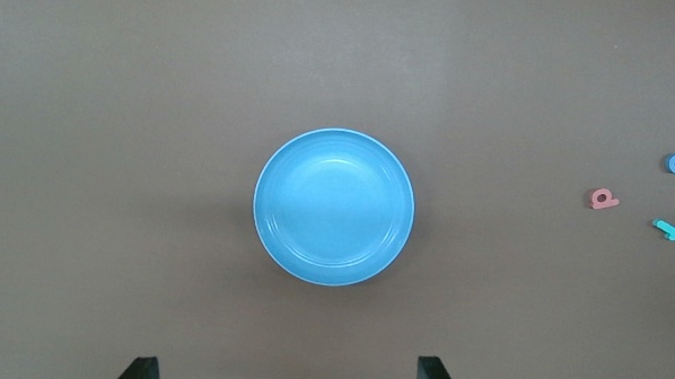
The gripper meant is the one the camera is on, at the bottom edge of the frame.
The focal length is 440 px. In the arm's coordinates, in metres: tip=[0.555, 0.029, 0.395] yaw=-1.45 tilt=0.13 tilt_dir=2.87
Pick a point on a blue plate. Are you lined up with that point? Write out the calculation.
Blue plate: pixel (334, 195)
Spot straight below the gripper: (324, 186)
Offset right in the image ≈ 0.014 m
Offset up in the image ≈ -0.012 m
Image right, in the arm's axes = (cos(yaw), sin(yaw)) = (cos(-1.45), sin(-1.45)) = (0.121, -0.993)
Image up, in the arm's axes = (-sin(yaw), cos(yaw)) = (0.993, 0.121)
Move = offset right × image right + offset up × image up = 0.014 × (0.121, -0.993) + (-0.012) × (0.993, 0.121) = (-0.010, -0.015) m
Target = tip + move = (0.555, 0.029) + (-0.010, -0.015) = (0.545, 0.014) m
Distance to move = √((-0.010)² + (-0.015)²) = 0.018 m
Lined up (within 0.02 m)? 0.018 < 0.02, so yes
